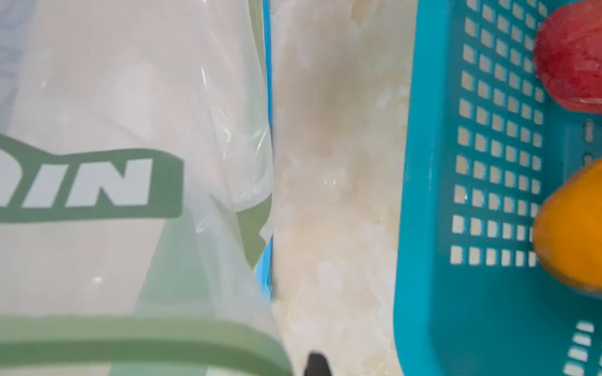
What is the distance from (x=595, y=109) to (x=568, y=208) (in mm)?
48

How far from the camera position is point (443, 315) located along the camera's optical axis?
0.587 ft

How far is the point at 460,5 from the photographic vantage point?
0.599ft

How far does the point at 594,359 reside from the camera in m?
0.191

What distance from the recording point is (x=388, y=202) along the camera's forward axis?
297mm

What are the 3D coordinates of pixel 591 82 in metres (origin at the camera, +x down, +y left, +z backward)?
(-0.042, -0.123, -0.201)

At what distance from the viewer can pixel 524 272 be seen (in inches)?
8.94

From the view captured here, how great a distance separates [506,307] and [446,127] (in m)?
0.079

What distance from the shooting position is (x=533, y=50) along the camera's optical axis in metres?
0.223

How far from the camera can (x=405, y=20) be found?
0.979 ft

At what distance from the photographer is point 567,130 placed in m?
0.240

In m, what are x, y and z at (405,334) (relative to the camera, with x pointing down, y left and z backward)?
(0.045, -0.036, -0.176)

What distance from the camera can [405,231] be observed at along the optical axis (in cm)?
17.9

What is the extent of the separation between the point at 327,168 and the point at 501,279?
13.8cm

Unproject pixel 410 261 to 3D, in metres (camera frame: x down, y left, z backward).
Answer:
(0.023, -0.039, -0.177)
